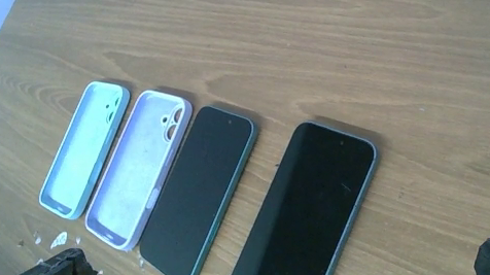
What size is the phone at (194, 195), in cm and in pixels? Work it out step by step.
True size ≈ 14.7 cm
Opposite edges: (162, 273), (230, 112)
Apparent size = sqrt((230 - 162)^2 + (273 - 112)^2) = 175 px
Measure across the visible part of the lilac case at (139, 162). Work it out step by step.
True size ≈ 15.3 cm
Opposite edges: (106, 241), (169, 95)
Apparent size = sqrt((169 - 106)^2 + (241 - 95)^2) = 159 px
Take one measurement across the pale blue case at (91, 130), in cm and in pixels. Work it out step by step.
True size ≈ 15.3 cm
Opposite edges: (56, 213), (111, 83)
Apparent size = sqrt((111 - 56)^2 + (213 - 83)^2) = 141 px
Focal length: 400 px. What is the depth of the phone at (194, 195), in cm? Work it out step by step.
Depth = focal length * true size / apparent size = 400 * 14.7 / 175 = 33.6 cm
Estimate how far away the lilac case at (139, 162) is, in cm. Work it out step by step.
Depth = focal length * true size / apparent size = 400 * 15.3 / 159 = 38.5 cm
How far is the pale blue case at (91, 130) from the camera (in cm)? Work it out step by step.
Depth = focal length * true size / apparent size = 400 * 15.3 / 141 = 43.4 cm
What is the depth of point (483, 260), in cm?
9.2
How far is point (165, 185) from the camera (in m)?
0.375
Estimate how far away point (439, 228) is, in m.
0.248
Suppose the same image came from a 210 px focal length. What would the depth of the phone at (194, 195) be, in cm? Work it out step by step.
Depth = focal length * true size / apparent size = 210 * 14.7 / 175 = 17.6 cm
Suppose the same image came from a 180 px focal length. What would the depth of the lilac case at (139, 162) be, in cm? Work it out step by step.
Depth = focal length * true size / apparent size = 180 * 15.3 / 159 = 17.3 cm
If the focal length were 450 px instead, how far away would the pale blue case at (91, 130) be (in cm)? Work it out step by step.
Depth = focal length * true size / apparent size = 450 * 15.3 / 141 = 48.8 cm
